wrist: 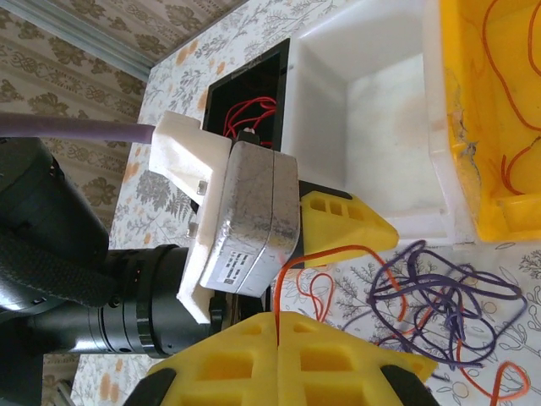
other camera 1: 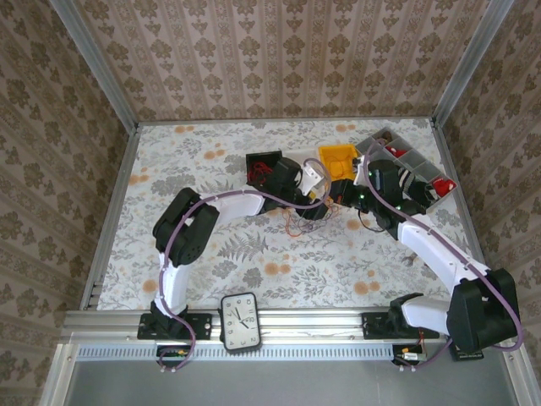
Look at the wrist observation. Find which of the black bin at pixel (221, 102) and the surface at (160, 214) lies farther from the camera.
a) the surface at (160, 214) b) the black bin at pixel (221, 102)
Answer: a)
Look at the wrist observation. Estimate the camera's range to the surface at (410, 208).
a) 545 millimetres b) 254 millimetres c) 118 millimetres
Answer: b)
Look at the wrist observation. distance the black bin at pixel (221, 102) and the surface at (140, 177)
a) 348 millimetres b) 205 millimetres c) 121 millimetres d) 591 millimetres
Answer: a)
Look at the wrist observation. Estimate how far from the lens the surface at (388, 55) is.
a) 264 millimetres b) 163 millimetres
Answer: a)
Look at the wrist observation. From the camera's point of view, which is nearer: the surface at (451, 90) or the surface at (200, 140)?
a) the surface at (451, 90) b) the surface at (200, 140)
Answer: b)
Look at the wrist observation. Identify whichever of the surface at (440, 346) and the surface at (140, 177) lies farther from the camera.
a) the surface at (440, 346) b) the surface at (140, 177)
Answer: b)
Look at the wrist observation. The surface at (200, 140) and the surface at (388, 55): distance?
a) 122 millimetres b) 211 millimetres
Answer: b)
